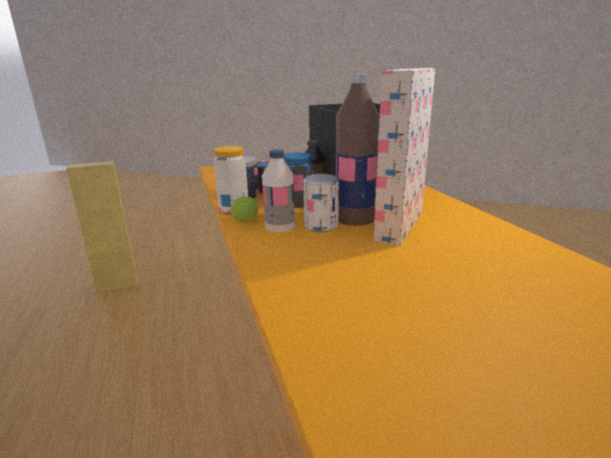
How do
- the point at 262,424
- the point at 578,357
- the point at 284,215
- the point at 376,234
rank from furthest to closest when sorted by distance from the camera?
the point at 262,424
the point at 284,215
the point at 376,234
the point at 578,357

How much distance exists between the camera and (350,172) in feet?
2.776

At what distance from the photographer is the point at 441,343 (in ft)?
1.678

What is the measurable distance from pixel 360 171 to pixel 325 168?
29.8 centimetres

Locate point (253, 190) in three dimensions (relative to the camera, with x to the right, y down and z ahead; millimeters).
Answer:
(-138, -103, 1073)

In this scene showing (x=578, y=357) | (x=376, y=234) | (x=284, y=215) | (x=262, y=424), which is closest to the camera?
(x=578, y=357)

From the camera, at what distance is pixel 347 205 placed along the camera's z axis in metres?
0.876

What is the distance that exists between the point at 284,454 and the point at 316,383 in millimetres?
953

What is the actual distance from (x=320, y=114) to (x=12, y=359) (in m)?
1.629

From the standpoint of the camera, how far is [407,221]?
2.666 feet

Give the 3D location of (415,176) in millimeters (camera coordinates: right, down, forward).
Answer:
(224, -106, 822)

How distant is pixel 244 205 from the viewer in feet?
2.923

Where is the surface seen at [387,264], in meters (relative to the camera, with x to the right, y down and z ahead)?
(0.144, 0.063, 0.715)

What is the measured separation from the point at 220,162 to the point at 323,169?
30.2 cm

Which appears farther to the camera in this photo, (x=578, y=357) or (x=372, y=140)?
(x=372, y=140)

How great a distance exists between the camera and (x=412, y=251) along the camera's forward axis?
76.3 centimetres

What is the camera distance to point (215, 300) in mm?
2079

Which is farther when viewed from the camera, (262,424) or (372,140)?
(262,424)

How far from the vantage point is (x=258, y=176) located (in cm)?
111.7

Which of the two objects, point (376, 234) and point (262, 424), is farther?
point (262, 424)

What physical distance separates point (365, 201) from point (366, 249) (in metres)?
0.137

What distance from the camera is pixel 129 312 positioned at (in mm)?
1990

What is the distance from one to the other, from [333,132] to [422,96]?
308 millimetres
